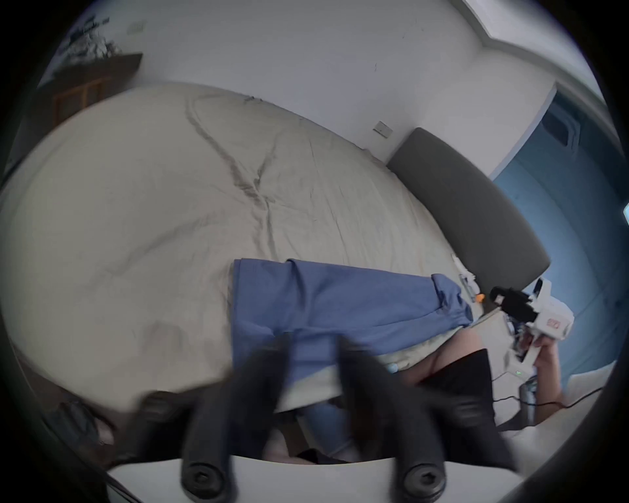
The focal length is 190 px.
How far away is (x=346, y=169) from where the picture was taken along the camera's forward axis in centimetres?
69.8

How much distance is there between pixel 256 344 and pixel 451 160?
1507 mm

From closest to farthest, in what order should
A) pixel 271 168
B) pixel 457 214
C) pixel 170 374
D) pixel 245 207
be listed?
pixel 170 374 → pixel 245 207 → pixel 271 168 → pixel 457 214

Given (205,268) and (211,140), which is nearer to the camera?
(205,268)

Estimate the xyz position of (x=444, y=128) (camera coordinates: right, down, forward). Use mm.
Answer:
(1081, -1034, 1084)

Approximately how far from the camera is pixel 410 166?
4.314ft

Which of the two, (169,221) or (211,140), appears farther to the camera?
(211,140)

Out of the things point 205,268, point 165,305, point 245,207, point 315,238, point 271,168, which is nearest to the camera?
point 165,305

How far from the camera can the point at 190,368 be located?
0.124m

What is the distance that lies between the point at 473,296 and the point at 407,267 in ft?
2.198

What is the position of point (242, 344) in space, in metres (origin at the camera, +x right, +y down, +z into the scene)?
(-0.071, 0.091, 0.160)

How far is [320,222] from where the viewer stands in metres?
0.365

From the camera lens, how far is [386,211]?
0.628m

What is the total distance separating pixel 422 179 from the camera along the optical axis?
1213 mm

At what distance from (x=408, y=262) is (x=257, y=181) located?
0.427 metres

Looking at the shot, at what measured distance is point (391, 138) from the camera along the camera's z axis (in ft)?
4.475

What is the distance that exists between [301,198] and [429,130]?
5.391 feet

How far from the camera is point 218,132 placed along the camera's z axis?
0.407m

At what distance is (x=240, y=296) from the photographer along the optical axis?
0.188 metres

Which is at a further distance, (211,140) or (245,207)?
(211,140)

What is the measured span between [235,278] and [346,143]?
128.6 centimetres

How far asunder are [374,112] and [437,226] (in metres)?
1.002

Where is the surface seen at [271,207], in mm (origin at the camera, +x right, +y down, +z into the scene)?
(-77, -79, 318)
